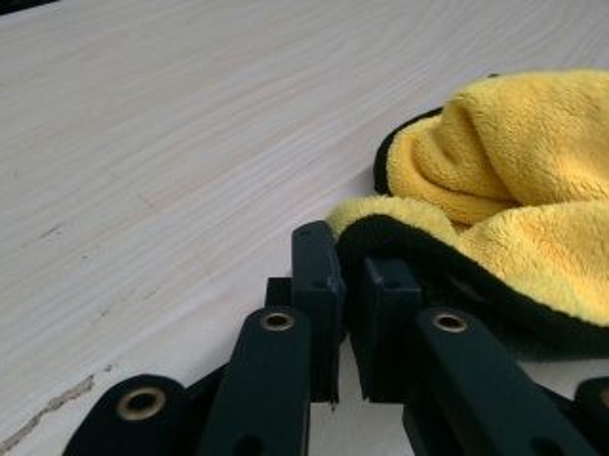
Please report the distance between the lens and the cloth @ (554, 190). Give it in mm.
169 mm

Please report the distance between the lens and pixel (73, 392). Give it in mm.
154 mm

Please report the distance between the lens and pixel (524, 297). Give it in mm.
120 mm

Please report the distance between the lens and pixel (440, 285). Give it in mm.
116 mm

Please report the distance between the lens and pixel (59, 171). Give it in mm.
231 mm

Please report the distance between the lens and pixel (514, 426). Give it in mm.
51 mm

